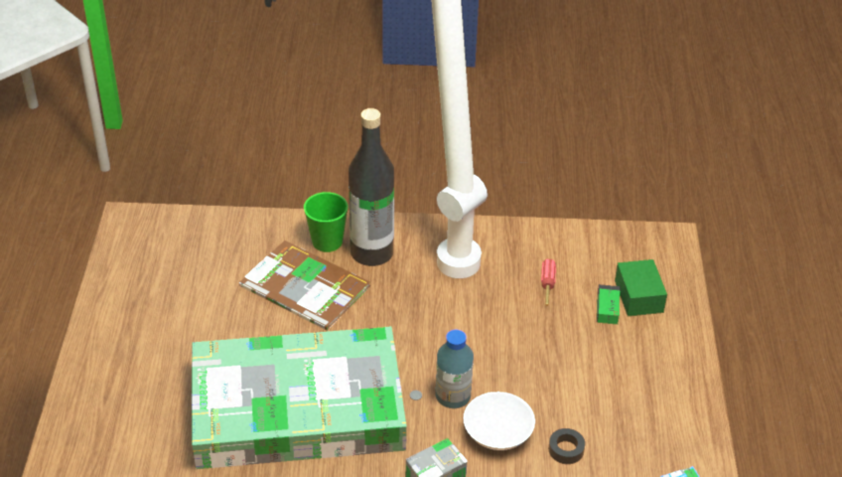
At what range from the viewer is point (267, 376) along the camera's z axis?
2.078 meters

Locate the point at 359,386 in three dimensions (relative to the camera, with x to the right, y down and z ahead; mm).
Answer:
(-93, 224, 2067)

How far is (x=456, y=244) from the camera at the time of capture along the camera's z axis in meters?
2.288

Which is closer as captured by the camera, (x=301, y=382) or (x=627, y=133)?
(x=301, y=382)

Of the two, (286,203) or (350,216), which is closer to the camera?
(350,216)

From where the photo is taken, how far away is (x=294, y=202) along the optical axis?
3.703 m

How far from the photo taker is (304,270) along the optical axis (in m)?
2.318

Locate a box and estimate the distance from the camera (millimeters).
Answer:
(608, 304), 2252 millimeters

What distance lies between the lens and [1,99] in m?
4.011

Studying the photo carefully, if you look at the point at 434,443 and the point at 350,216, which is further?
the point at 350,216

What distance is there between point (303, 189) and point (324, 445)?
1.789 metres

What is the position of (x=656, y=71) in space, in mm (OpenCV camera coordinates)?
(725, -514, 4173)

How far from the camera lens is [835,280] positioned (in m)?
3.517

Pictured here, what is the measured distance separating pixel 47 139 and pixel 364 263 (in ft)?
6.067

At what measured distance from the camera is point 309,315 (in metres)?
2.241

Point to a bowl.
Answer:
(498,420)

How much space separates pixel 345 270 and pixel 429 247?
161 millimetres

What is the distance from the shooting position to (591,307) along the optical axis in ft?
7.477

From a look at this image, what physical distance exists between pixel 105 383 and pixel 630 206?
1.930 meters
